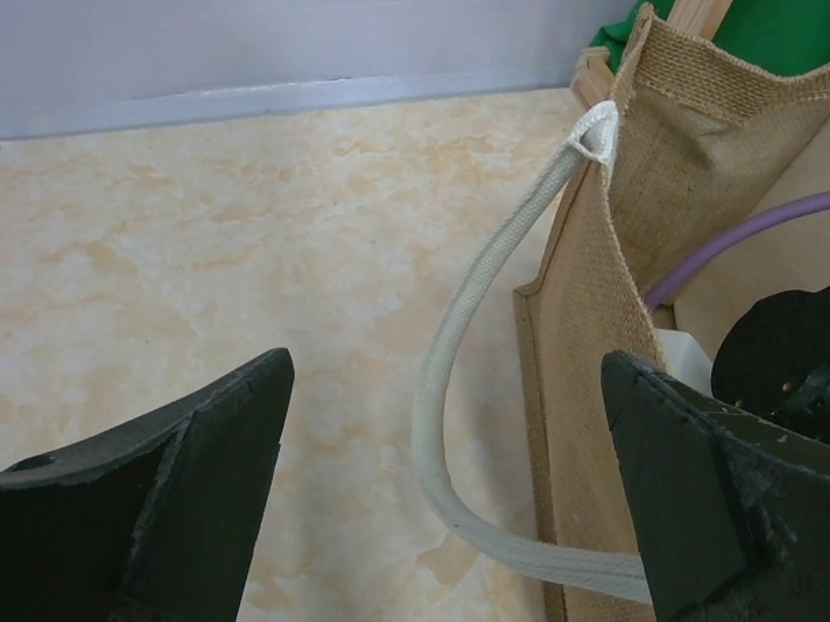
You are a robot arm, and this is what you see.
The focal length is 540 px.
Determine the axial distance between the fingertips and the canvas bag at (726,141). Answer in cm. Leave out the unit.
15.5
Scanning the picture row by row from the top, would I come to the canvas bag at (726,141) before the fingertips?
yes
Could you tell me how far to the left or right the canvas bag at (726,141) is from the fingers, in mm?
143 right
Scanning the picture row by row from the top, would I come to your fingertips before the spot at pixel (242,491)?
yes
